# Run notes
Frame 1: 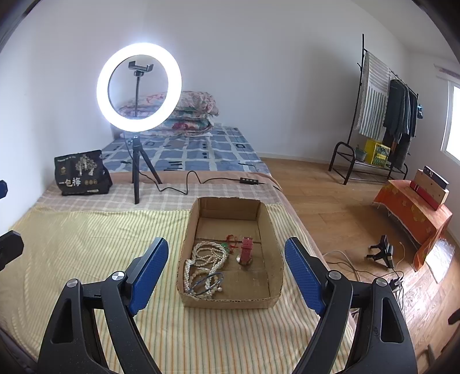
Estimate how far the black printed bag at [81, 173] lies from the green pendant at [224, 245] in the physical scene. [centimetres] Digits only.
53.8
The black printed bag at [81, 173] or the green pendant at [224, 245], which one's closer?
green pendant
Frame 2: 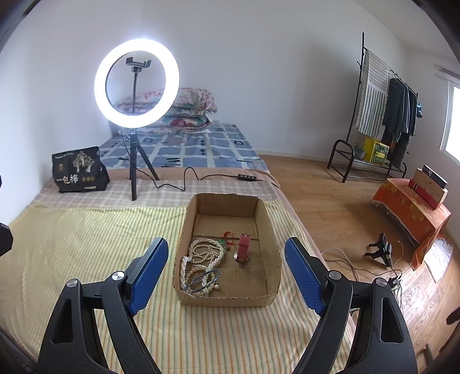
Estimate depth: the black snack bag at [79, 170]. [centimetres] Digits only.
44.9
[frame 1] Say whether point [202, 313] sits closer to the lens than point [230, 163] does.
Yes.
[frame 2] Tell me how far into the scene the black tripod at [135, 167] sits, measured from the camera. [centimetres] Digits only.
48.5
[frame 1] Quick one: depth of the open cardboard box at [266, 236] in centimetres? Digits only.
37.7
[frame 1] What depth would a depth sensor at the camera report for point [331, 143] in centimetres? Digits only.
188.2
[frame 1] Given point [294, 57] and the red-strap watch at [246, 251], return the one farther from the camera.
point [294, 57]
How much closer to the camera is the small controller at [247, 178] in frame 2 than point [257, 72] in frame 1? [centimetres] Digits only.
78.4
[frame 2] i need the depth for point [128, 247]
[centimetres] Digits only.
33.3
